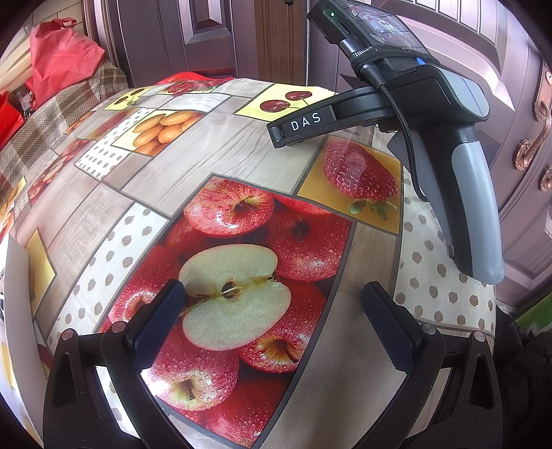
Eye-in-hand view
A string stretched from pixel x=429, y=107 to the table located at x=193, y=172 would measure 18 cm.
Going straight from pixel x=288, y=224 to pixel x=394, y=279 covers 8 cm.
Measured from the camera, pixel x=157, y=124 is 24 cm away.
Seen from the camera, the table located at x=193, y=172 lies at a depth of 17 cm.
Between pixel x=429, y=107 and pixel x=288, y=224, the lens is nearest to pixel x=429, y=107.
